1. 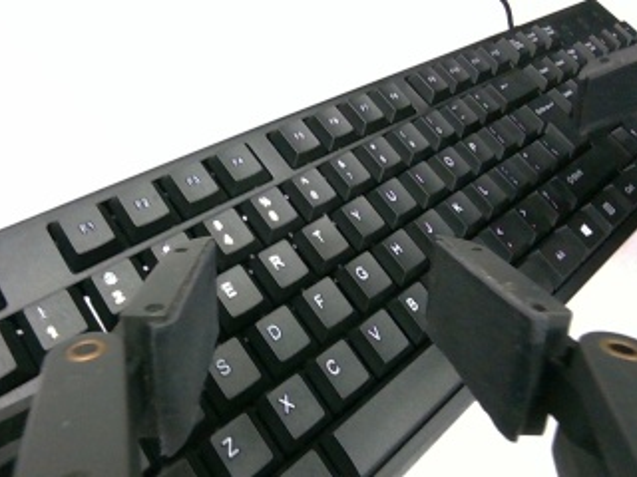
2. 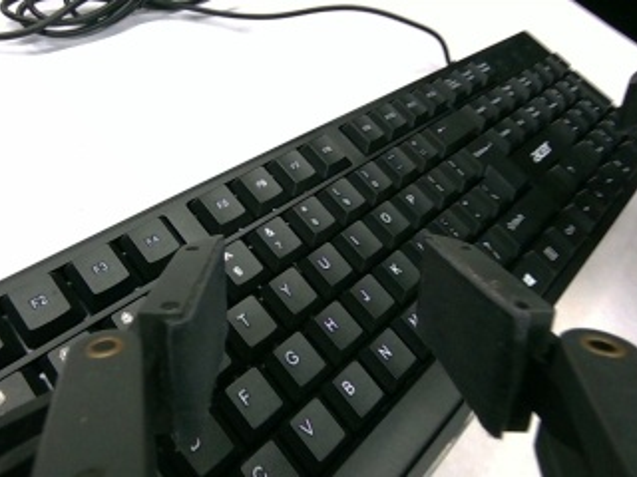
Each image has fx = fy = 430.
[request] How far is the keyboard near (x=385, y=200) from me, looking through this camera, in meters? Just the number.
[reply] 0.193
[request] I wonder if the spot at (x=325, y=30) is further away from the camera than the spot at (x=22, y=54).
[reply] yes
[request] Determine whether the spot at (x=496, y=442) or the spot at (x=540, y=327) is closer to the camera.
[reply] spot at (x=540, y=327)
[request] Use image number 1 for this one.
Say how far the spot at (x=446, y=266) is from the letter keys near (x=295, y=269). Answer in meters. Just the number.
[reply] 0.060
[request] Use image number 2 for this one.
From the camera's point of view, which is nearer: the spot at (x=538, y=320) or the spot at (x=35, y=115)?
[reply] spot at (x=538, y=320)
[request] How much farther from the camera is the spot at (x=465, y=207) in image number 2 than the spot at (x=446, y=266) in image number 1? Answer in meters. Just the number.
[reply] 0.106
